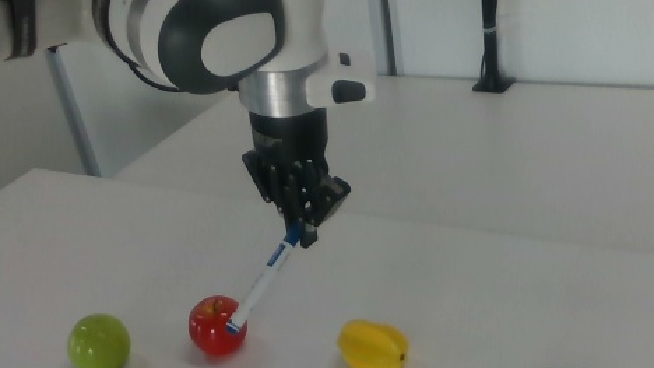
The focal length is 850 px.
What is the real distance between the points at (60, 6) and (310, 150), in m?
0.254
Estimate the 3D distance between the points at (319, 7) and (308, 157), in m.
0.147
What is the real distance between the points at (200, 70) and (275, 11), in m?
0.081
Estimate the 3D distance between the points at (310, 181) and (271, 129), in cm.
7.2
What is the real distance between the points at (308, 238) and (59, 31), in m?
0.328
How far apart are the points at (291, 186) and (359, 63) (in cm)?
14.6
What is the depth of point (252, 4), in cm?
66.9
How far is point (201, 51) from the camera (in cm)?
65.8
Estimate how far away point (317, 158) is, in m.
0.831
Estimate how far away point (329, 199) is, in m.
0.835
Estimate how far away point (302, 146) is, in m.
0.811
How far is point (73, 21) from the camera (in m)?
0.707
